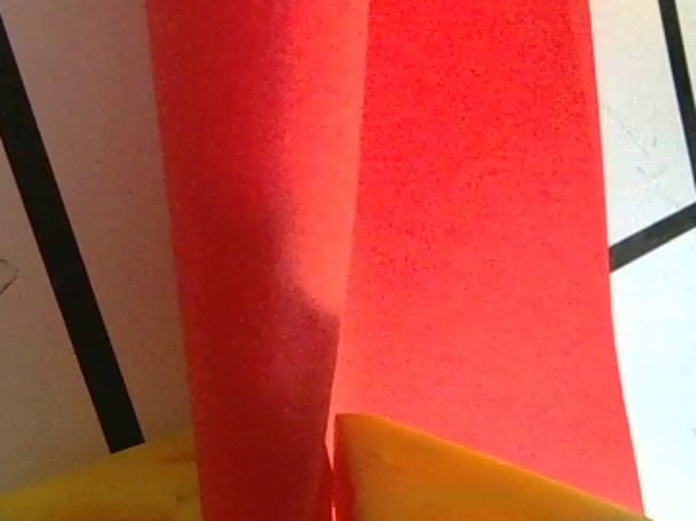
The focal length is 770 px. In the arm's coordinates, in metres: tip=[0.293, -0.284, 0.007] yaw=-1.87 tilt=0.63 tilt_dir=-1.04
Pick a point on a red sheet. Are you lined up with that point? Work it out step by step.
Red sheet: pixel (477, 332)
Where the gripper would land if lowered vertically: (284, 446)
Error right in the image ≈ 0.029 m
Error up in the image ≈ 0.012 m
Image right, in the arm's axes = (cos(yaw), sin(yaw)) = (cos(-1.87), sin(-1.87)) = (-0.295, -0.956)
Image up, in the arm's axes = (-sin(yaw), cos(yaw)) = (0.956, -0.295)
Move = error right × image right + error up × image up = 0.029 × (-0.295, -0.956) + 0.012 × (0.956, -0.295) = (0.003, -0.031) m
Goal = tip + move = (0.293, -0.284) + (0.003, -0.031) = (0.296, -0.315) m
Distance to move = √(0.003² + (-0.031)²) = 0.031 m
Lined up (within 0.02 m)? 0.031 ≥ 0.02, so no
